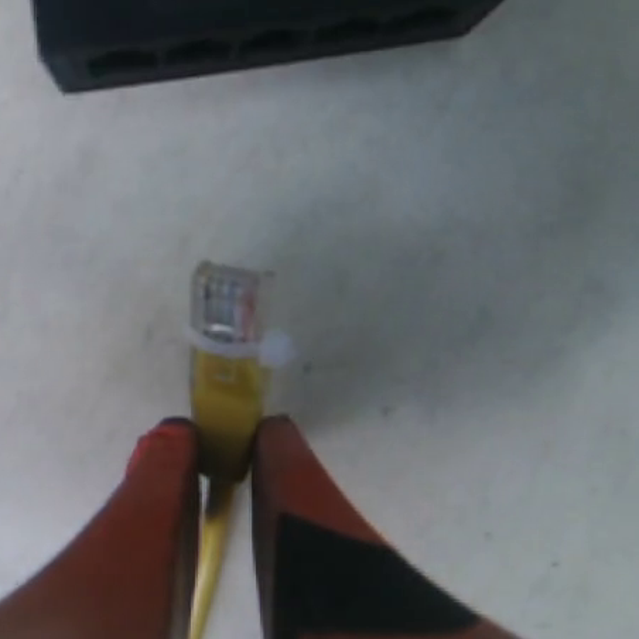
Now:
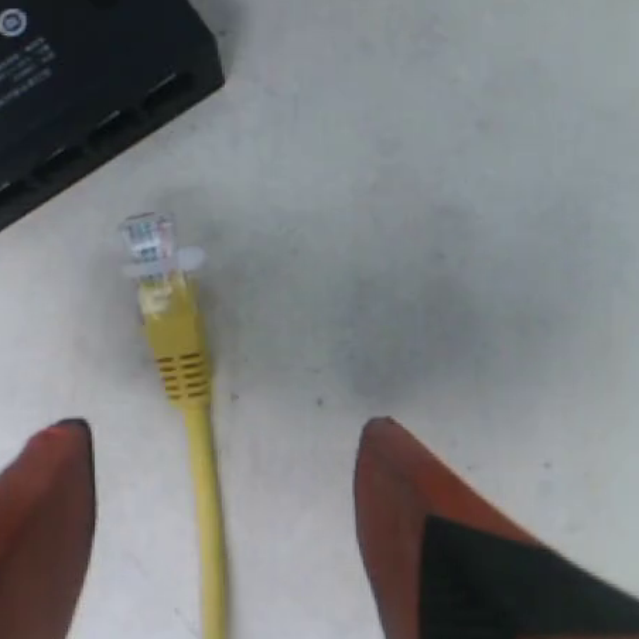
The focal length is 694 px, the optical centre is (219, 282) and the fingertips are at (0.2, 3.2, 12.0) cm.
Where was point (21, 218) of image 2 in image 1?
[190, 78]
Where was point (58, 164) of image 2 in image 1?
[268, 42]
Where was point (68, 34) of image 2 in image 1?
out of view
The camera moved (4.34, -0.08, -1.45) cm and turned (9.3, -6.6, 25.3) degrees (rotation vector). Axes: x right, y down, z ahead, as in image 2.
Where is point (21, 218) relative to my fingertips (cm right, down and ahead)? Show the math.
Match in image 1: (190, 78)
Lens distortion: small
Corrected for the turn = (190, 78) rotated by (-9.3, 6.6, -25.3) degrees = (210, 206)
Parallax in x = 210 − 21 = 189 px
Pixels from centre = 210 − 219 = -9 px
Depth = (focal length × move right − pixels from centre × move ahead) ÷ parallax = (694 × 4.34 − (-9) × (-1.45)) ÷ 189 = (3011.96 − 13.05) ÷ 189 = 2998.91 ÷ 189 = 15.9 cm
Right of the camera = (x − centre x) × depth ÷ focal length = (21 − 219) × 15.9 ÷ 694 = -4.5 cm
Down from the camera = (y − centre y) × depth ÷ focal length = (218 − 282) × 15.9 ÷ 694 = -1.5 cm
Offset = (right, down, depth) − fingertips = (-4.5, -1.5, 15.9) − (0.2, 3.2, 12.0) = (-4.7, -4.7, 3.9) cm
Between the fingers? no
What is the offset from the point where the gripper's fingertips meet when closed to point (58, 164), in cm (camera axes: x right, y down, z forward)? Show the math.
Match in image 1: (268, 42)
Lens distortion: small
Corrected for the turn = (268, 42) rotated by (-9.3, 6.6, -25.3) degrees = (263, 143)
Parallax in x = 263 − 58 = 205 px
Pixels from centre = 263 − 219 = 44 px
Depth = (focal length × move right − pixels from centre × move ahead) ÷ parallax = (694 × 4.34 − 44 × (-1.45)) ÷ 205 = (3011.96 − (-63.8)) ÷ 205 = 3075.76 ÷ 205 = 15.0 cm
Right of the camera = (x − centre x) × depth ÷ focal length = (58 − 219) × 15.0 ÷ 694 = -3.5 cm
Down from the camera = (y − centre y) × depth ÷ focal length = (164 − 282) × 15.0 ÷ 694 = -2.6 cm
Offset = (right, down, depth) − fingertips = (-3.5, -2.6, 15.0) − (0.2, 3.2, 12.0) = (-3.7, -5.8, 3.0) cm
Between the fingers? no
